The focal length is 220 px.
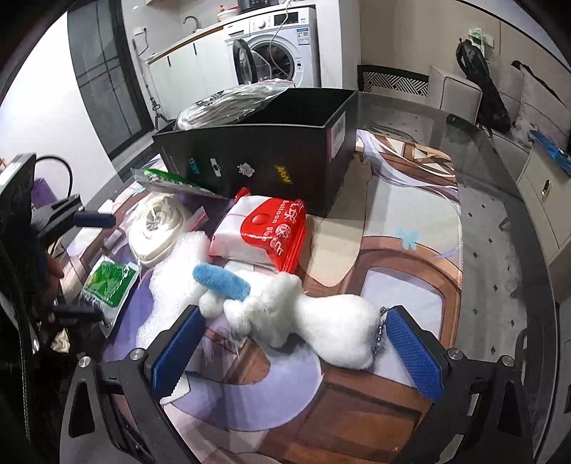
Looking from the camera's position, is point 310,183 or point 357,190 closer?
point 310,183

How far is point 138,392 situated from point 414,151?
1.033 feet

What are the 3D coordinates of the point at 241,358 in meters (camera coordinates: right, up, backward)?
(-0.031, -0.063, -0.110)

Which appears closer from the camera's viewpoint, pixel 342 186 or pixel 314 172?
pixel 314 172

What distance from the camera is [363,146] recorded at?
0.23 metres

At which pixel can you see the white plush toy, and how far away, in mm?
(303, 318), 102 mm

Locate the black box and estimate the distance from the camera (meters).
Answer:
[264, 157], 0.143 meters

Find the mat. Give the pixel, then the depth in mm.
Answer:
(410, 221), 158 mm

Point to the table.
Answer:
[493,200]

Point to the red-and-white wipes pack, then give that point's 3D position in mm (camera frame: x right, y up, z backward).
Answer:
[264, 232], at (-19, 9, -132)

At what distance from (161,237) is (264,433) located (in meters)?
0.15

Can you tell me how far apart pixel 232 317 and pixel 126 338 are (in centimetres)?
10.5

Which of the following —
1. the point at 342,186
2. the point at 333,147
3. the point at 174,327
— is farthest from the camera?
the point at 342,186

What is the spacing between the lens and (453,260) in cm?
13.2

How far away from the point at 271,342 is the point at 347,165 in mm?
168

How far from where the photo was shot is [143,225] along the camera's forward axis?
163 millimetres

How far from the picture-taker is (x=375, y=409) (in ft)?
0.28

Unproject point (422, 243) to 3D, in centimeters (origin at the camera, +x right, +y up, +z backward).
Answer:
(9.3, 0.3, -14.4)

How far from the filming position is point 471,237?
657 millimetres

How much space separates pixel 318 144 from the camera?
0.393 feet

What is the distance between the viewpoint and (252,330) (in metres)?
0.10

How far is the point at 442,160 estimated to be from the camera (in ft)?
0.70
